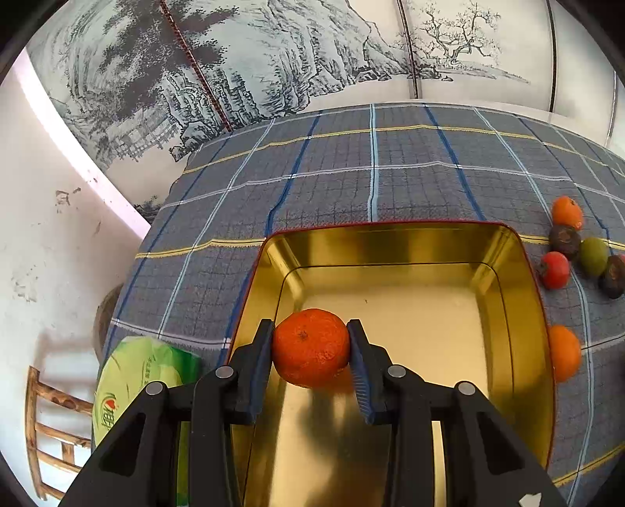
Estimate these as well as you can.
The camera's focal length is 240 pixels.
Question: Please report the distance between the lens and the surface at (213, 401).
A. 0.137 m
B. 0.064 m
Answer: B. 0.064 m

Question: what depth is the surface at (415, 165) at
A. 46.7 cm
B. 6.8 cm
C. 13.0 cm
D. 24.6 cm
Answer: D. 24.6 cm

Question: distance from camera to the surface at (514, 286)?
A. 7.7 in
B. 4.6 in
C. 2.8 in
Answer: B. 4.6 in

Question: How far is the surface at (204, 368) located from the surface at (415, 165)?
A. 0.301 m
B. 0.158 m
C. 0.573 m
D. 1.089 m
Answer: A. 0.301 m

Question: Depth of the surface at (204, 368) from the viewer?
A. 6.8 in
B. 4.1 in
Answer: A. 6.8 in

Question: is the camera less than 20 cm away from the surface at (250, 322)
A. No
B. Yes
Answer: B. Yes

